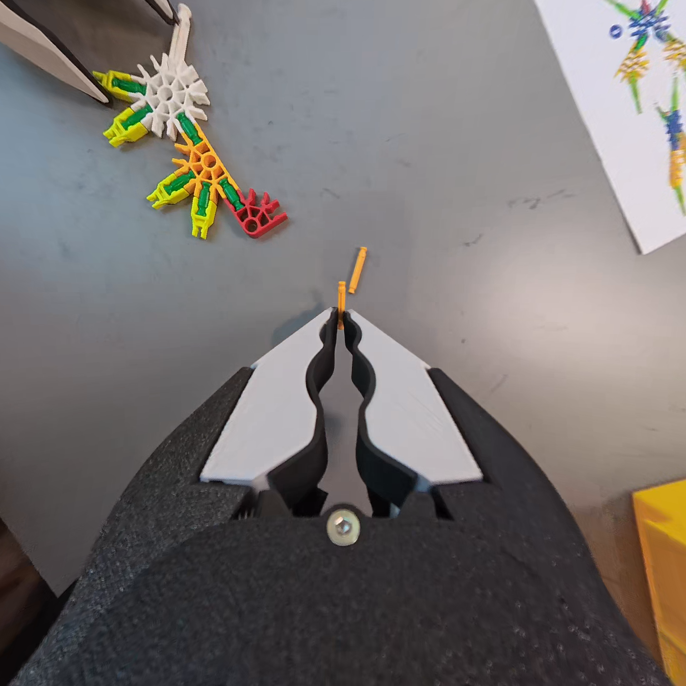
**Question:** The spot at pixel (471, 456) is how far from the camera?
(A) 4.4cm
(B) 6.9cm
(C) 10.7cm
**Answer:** B

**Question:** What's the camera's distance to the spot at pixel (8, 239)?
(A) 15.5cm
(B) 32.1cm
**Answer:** A

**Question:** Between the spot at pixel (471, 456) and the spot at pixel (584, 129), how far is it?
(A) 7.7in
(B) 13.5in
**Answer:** A

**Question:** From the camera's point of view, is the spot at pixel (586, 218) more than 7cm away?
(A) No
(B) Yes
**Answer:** B

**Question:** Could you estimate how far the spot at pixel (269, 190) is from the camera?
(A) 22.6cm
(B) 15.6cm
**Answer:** B

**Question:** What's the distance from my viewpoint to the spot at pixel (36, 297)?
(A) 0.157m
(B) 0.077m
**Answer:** A

